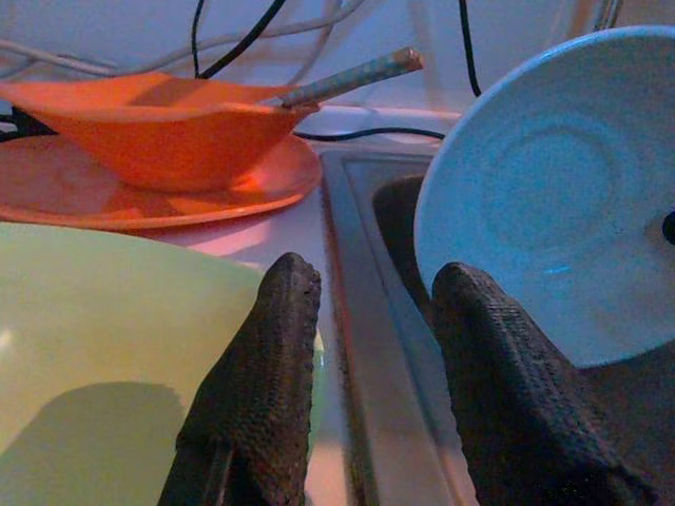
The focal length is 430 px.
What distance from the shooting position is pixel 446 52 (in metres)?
0.437

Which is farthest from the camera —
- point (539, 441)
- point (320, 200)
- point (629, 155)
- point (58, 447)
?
point (320, 200)

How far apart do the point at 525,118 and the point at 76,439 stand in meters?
0.225

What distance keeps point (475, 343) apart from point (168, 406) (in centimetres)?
9.6

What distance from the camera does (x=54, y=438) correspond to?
116 millimetres

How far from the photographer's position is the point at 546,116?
0.695ft

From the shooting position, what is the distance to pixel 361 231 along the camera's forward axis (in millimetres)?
253

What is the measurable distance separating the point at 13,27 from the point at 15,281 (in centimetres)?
36.4

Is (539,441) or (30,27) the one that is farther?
(30,27)

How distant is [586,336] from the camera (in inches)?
9.30

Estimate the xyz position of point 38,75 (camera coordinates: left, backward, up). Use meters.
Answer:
(0.288, -0.399, 0.177)

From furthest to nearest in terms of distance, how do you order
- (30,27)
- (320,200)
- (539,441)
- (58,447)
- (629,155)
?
(30,27) → (320,200) → (629,155) → (58,447) → (539,441)

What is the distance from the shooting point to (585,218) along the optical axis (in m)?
0.245

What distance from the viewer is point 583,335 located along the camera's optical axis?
23.7 cm

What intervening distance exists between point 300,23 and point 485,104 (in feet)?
0.968

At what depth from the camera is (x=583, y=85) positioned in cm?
19.3

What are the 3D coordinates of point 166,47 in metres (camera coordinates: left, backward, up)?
(0.166, -0.399, 0.202)

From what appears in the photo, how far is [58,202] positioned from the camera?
0.239 meters

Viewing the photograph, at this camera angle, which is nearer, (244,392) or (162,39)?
(244,392)

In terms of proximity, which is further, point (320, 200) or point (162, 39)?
point (162, 39)

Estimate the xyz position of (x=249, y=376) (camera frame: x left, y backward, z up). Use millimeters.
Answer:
(14, -64, -18)

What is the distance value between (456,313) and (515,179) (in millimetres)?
177

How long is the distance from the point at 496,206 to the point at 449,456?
0.162 m
